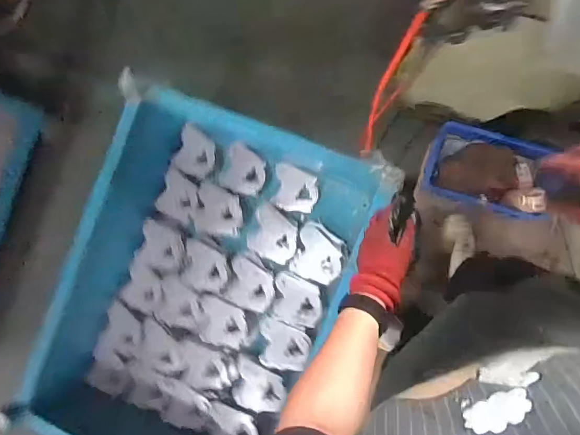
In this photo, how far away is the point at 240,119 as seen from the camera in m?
1.272

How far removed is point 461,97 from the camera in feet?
3.636

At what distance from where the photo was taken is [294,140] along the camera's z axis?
126.4 centimetres

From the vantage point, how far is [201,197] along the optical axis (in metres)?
1.297

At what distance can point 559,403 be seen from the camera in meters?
0.249

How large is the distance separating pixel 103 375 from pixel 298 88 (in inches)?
47.14

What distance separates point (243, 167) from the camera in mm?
1291

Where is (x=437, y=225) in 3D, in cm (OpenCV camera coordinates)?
(42.3, 2.2, 119.5)

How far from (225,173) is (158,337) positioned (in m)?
0.547

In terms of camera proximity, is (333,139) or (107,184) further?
(333,139)

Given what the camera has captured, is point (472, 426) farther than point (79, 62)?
No

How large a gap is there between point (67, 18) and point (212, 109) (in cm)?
100.5

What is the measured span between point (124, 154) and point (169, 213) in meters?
0.250

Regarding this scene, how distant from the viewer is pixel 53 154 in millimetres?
1716

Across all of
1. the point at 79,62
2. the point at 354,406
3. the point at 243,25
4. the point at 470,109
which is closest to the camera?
the point at 354,406

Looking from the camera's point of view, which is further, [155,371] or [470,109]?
[155,371]

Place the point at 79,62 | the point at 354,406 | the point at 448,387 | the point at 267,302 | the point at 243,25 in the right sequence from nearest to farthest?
the point at 448,387
the point at 354,406
the point at 267,302
the point at 243,25
the point at 79,62

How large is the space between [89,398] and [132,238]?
1.609 feet

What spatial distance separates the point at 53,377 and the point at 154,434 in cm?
37.2

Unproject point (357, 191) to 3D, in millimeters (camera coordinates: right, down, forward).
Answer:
(209, -82, 1300)

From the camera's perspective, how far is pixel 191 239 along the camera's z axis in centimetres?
130.6

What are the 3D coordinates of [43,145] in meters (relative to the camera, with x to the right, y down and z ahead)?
(-0.972, -0.283, 1.660)

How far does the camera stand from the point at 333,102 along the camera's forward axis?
161.8 centimetres
